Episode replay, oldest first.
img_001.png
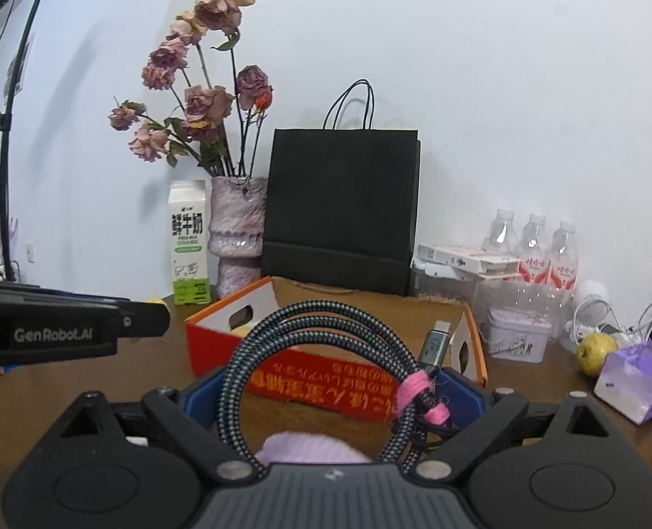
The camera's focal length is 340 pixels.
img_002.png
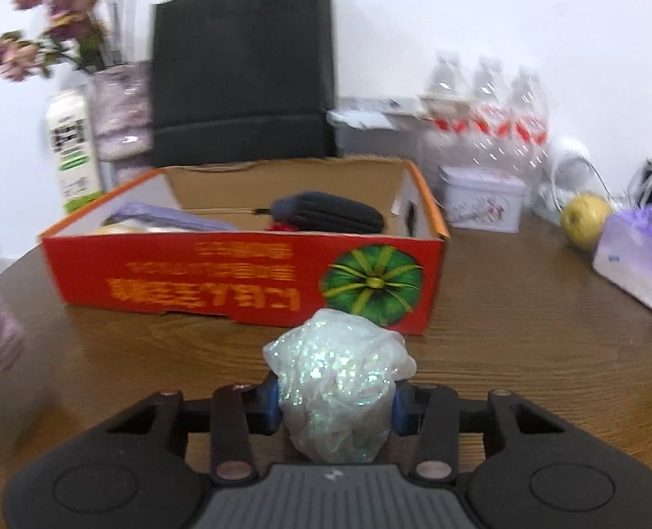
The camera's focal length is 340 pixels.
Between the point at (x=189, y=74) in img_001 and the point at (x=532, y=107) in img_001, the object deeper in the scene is the point at (x=189, y=74) in img_001.
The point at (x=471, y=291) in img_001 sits 492 mm from the camera.
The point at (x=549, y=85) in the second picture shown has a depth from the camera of 386 mm.
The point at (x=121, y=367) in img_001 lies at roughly 376 mm from the camera.
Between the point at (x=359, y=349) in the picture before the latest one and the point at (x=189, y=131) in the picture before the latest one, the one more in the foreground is the point at (x=359, y=349) in the picture before the latest one.
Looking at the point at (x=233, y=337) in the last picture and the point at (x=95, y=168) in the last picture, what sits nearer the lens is the point at (x=233, y=337) in the last picture.
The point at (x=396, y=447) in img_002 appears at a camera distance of 132 mm.
